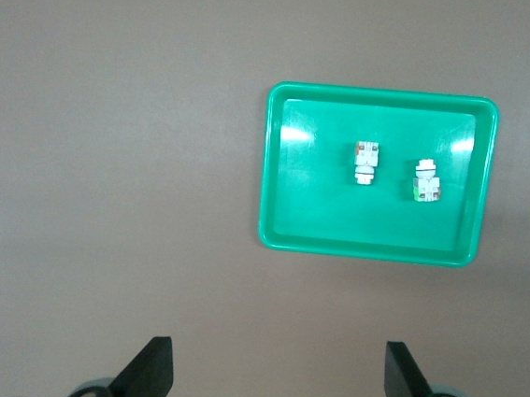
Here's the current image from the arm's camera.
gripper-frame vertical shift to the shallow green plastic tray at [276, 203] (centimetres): up by 6
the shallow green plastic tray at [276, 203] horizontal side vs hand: left
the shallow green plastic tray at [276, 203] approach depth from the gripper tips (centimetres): 43
